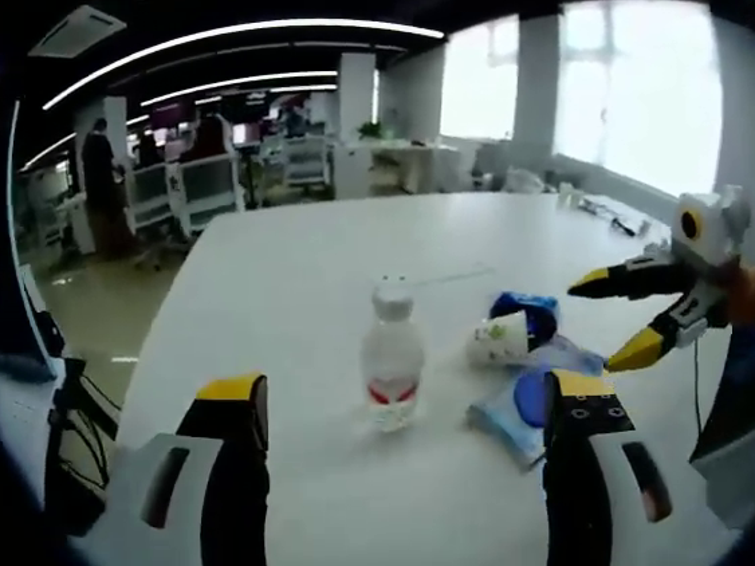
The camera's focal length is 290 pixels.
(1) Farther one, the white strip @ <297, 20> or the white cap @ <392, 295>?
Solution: white strip
